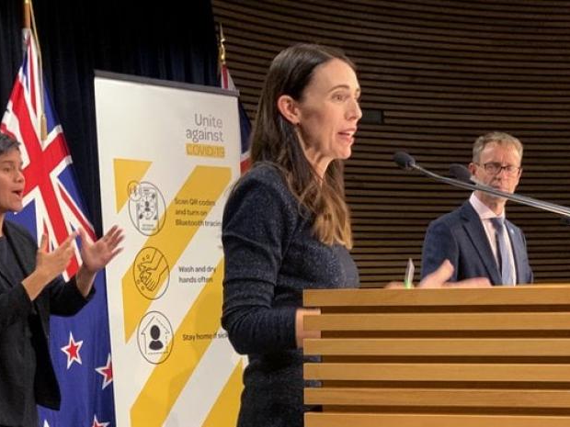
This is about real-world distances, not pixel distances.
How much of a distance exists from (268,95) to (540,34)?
643 centimetres

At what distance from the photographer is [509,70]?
804cm

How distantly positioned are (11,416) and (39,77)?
170 centimetres

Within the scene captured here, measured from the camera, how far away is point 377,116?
24.7ft

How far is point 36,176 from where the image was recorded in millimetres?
4510

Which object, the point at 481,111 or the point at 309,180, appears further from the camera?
the point at 481,111

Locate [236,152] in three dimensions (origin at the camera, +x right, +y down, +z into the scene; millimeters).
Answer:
(-236, -297, 5462)

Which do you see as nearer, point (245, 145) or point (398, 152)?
point (398, 152)

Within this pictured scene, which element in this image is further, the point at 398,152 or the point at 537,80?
the point at 537,80

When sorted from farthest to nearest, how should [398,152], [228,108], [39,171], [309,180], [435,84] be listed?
1. [435,84]
2. [228,108]
3. [39,171]
4. [398,152]
5. [309,180]

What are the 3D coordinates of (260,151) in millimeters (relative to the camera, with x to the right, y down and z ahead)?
(-44, -111, 2002)

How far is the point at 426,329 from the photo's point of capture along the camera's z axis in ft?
5.52

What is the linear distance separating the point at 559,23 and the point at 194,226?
407 centimetres

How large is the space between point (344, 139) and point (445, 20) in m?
6.11

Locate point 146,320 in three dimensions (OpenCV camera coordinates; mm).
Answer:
(-604, 470, 4894)

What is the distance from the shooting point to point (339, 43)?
733 cm

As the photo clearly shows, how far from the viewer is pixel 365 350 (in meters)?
1.71

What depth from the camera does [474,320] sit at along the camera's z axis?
5.41 ft

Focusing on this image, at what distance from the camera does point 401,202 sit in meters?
7.69

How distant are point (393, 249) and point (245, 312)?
5.91 meters

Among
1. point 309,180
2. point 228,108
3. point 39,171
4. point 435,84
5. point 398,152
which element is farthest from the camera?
point 435,84

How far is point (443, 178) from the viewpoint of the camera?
2.11 meters

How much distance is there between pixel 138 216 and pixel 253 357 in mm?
3091
